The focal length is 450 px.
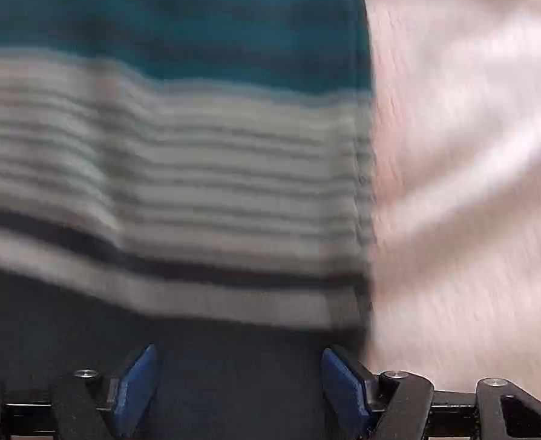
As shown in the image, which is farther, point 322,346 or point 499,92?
point 499,92

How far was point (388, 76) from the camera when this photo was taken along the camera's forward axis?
0.177 meters

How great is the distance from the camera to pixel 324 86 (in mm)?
170

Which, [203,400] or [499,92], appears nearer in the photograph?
[203,400]

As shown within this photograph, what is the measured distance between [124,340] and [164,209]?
0.153ft

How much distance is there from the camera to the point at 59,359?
13.9 centimetres

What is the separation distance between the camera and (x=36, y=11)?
0.162 meters

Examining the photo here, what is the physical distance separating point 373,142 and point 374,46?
1.82 inches

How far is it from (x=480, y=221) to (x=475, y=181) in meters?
0.016

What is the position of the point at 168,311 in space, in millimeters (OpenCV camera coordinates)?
(-34, 30, 147)

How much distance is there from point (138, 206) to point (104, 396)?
77mm

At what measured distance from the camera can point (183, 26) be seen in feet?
0.553

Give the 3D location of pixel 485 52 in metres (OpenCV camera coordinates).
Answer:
(0.102, -0.080, 0.187)

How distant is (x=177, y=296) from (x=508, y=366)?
0.416 feet

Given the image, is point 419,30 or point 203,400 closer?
point 203,400

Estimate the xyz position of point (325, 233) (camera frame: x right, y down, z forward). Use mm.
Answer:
(19, 4, 158)

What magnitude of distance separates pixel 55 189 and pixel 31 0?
0.092 m

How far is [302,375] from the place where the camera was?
148 mm

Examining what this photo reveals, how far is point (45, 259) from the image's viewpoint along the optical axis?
143 mm

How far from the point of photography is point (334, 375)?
0.376 feet

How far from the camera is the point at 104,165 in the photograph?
153 mm
